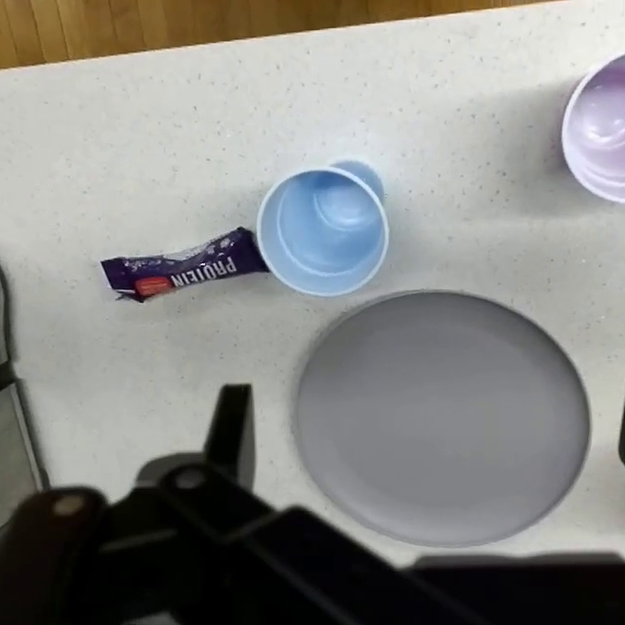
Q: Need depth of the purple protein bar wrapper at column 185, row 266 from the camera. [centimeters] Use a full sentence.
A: The purple protein bar wrapper at column 185, row 266 appears at a camera distance of 59.8 centimeters.
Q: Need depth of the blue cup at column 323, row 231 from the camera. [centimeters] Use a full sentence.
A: The blue cup at column 323, row 231 appears at a camera distance of 53.3 centimeters.
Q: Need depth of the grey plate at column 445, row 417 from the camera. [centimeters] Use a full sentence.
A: The grey plate at column 445, row 417 appears at a camera distance of 62.4 centimeters.
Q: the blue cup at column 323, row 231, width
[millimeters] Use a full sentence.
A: For the blue cup at column 323, row 231, the width is 94 millimeters.
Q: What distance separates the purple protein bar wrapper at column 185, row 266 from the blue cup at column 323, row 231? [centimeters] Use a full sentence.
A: The distance separating the purple protein bar wrapper at column 185, row 266 and the blue cup at column 323, row 231 is roughly 13.6 centimeters.
